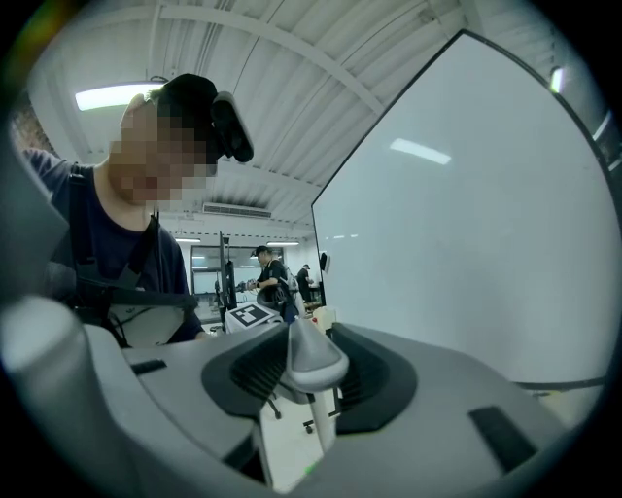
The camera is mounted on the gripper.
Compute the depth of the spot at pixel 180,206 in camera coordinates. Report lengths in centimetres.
253.8 cm
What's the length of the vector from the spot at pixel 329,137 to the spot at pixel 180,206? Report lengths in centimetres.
326.8 cm
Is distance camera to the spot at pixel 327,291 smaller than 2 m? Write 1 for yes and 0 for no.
1
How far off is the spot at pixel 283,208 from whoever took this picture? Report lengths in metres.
3.594 m
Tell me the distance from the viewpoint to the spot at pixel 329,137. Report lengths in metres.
1.727 m
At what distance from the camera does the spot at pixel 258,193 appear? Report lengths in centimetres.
277.5 cm
